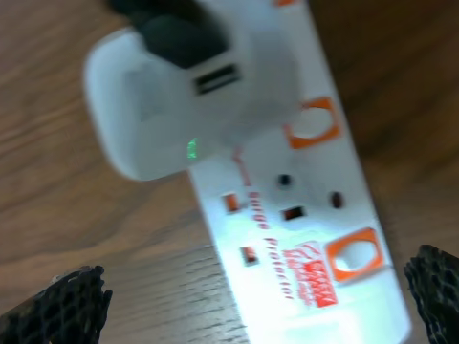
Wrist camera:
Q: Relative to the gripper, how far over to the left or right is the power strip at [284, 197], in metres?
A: 0.016 metres right.
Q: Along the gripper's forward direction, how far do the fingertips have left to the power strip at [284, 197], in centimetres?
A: 3.6 centimetres.
